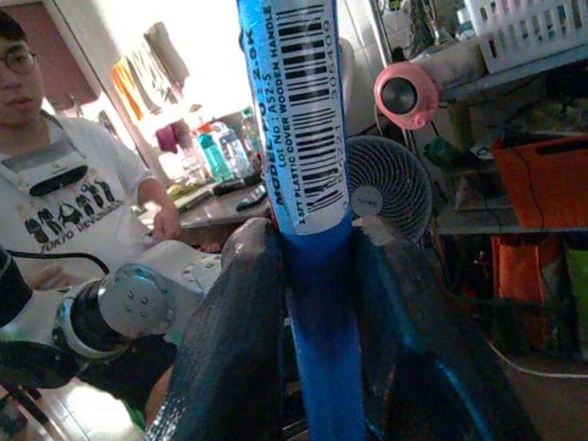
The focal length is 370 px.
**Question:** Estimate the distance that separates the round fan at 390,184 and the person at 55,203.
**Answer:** It's about 767 millimetres.

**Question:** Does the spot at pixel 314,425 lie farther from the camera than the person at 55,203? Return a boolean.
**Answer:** false

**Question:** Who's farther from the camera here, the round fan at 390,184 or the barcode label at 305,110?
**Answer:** Looks like the round fan.

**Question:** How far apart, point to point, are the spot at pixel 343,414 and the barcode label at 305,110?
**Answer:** Close to 86 millimetres.

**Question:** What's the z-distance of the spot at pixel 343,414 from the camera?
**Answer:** About 106 millimetres from the camera.

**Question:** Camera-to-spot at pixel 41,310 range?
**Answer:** Maybe 302 millimetres.

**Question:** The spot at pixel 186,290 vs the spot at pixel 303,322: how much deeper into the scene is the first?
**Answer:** Something like 166 millimetres.

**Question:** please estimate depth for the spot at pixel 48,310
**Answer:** Roughly 303 millimetres from the viewpoint.

